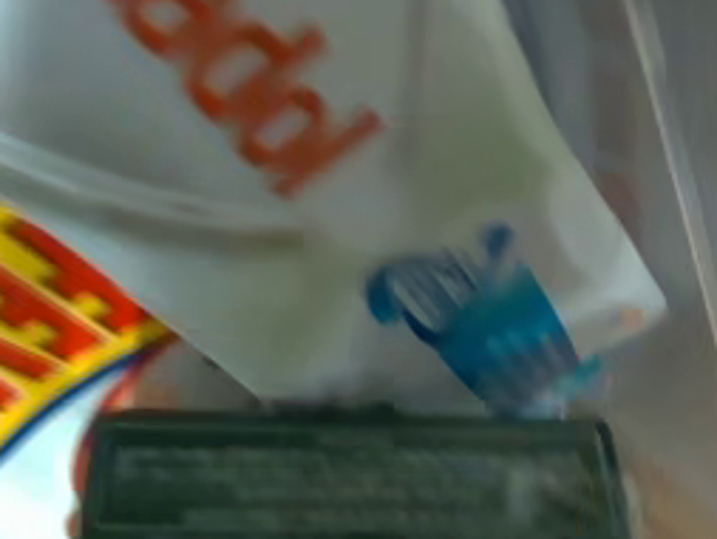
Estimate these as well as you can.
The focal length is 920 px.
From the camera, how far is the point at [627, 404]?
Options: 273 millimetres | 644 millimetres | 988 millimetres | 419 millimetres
273 millimetres

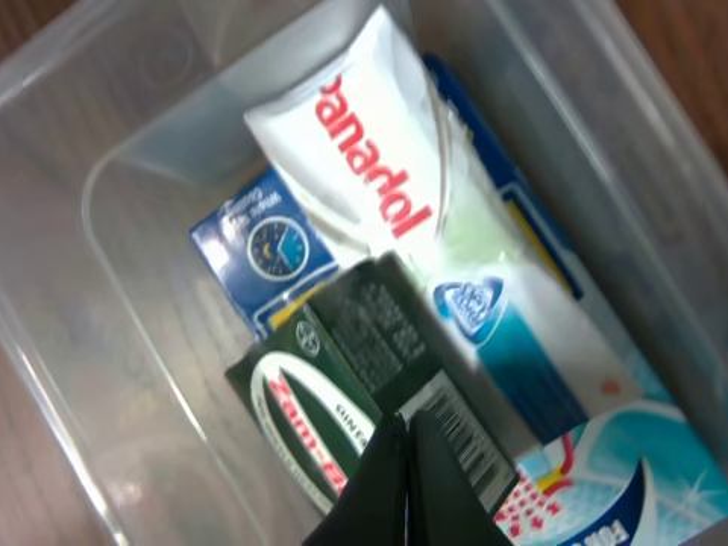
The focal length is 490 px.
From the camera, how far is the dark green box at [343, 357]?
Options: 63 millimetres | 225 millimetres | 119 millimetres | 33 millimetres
119 millimetres

